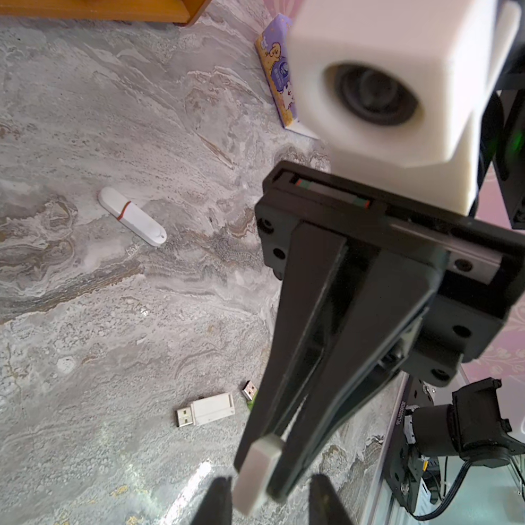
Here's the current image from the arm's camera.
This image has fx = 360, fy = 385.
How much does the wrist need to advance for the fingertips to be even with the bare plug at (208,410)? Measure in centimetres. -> 15.1 cm.
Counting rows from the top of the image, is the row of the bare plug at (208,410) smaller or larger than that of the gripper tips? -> Smaller.
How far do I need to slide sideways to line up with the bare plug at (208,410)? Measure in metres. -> 0.050 m left.
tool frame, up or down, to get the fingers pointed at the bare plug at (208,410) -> Down.
